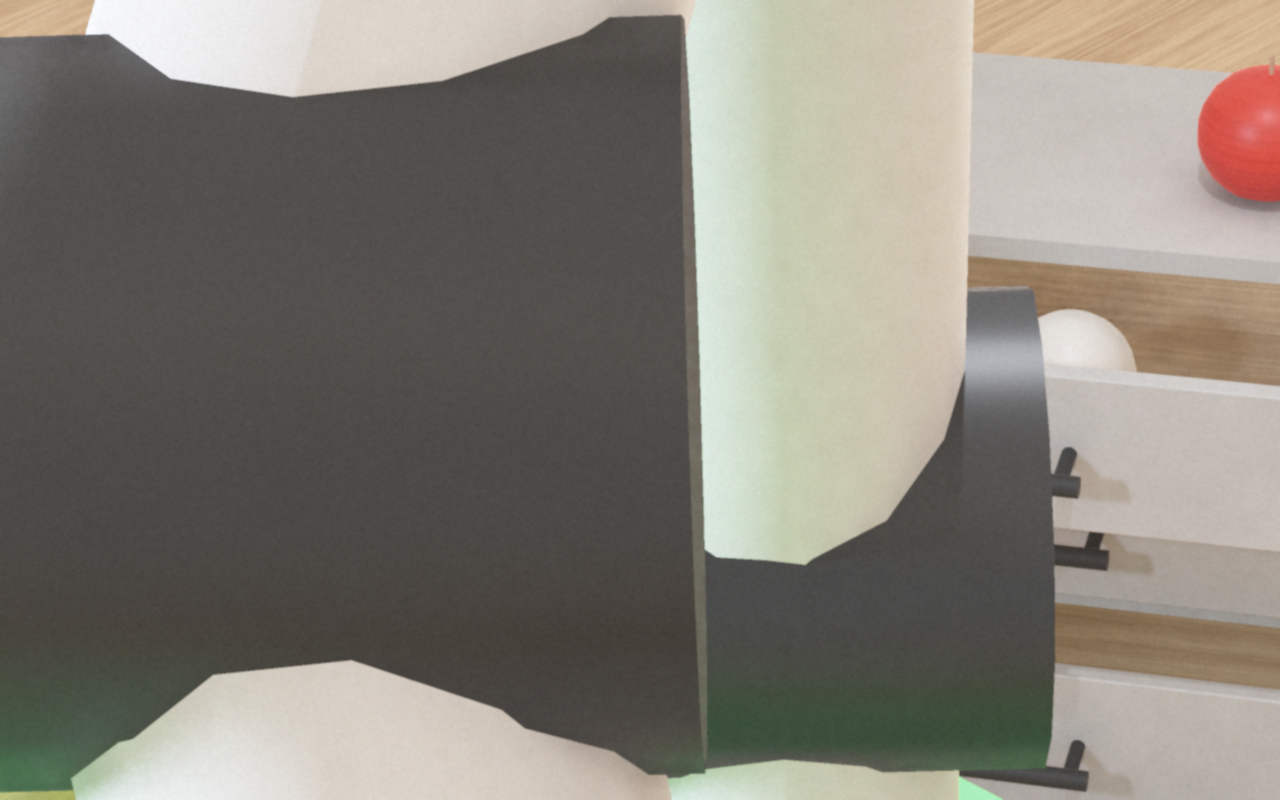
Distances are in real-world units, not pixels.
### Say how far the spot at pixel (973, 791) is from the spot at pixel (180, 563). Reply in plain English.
Close to 21.4 inches.

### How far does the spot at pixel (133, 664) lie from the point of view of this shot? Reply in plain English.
Somewhere near 14.9 inches.

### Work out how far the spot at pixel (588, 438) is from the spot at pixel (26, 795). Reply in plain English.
About 17.8 inches.

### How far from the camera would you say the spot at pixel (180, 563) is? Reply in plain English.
Somewhere near 14.6 inches.

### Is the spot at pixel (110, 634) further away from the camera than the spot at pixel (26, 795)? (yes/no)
No

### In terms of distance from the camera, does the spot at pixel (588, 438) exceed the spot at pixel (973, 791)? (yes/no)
No

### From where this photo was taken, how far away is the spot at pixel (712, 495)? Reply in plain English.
The camera is 23.2 inches from the spot at pixel (712, 495).

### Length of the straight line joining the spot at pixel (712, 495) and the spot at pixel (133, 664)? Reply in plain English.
Estimated: 8.7 inches.

